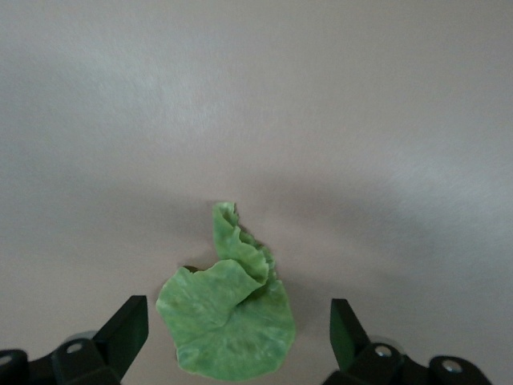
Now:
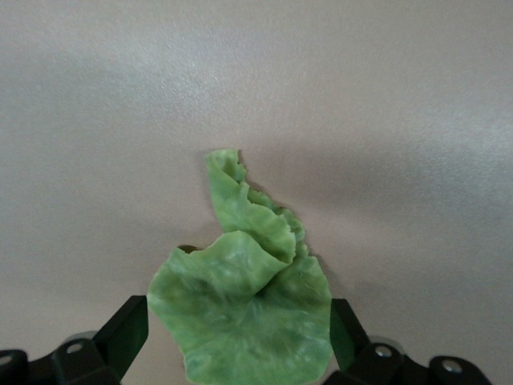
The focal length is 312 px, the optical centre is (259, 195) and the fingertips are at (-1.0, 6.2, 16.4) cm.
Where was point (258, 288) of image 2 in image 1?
[240, 300]
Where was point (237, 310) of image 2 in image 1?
[223, 315]
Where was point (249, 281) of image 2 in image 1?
[234, 295]
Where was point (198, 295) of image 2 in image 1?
[195, 303]
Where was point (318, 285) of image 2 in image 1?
[281, 301]
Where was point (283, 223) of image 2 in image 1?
[261, 256]
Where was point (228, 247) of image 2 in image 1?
[222, 270]
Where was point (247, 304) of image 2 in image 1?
[230, 311]
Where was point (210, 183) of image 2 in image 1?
[213, 225]
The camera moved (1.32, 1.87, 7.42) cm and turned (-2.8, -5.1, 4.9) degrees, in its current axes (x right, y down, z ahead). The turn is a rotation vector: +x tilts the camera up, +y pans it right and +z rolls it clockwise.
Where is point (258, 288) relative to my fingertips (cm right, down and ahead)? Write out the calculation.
Same point in image 1: (240, 300)
Lens distortion: small
With the camera's turn undone = (240, 300) rotated by (2.8, 5.1, -4.9) degrees = (276, 283)
Parallax in x = 276 - 258 = 18 px
Pixels from centre = 276 - 259 = 17 px
Depth = (focal length · move right - pixels from centre · move ahead) / parallax = (312 · 1.32 - 17 · 7.42) / 18 = (411.84 - 126.14) / 18 = 285.7 / 18 = 15.9 cm
Right of the camera = (x - centre x) · depth / focal length = (258 - 259) · 15.9 / 312 = -0.1 cm
Down from the camera = (y - centre y) · depth / focal length = (288 - 195) · 15.9 / 312 = 4.7 cm
Offset = (right, down, depth) - fingertips = (-0.1, 4.7, 15.9) - (-1.0, 6.2, 16.4) = (0.9, -1.5, -0.5) cm
Is that point where the fingertips would close? maybe
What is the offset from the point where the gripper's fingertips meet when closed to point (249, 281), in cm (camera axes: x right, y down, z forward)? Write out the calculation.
Same point in image 1: (234, 295)
Lens distortion: small
With the camera's turn undone = (234, 295) rotated by (2.8, 5.1, -4.9) degrees = (270, 279)
Parallax in x = 270 - 249 = 21 px
Pixels from centre = 270 - 259 = 11 px
Depth = (focal length · move right - pixels from centre · move ahead) / parallax = (312 · 1.32 - 11 · 7.42) / 21 = (411.84 - 81.62) / 21 = 330.22 / 21 = 15.7 cm
Right of the camera = (x - centre x) · depth / focal length = (249 - 259) · 15.7 / 312 = -0.5 cm
Down from the camera = (y - centre y) · depth / focal length = (281 - 195) · 15.7 / 312 = 4.3 cm
Offset = (right, down, depth) - fingertips = (-0.5, 4.3, 15.7) - (-1.0, 6.2, 16.4) = (0.5, -1.9, -0.7) cm
Is that point where the fingertips would close? no
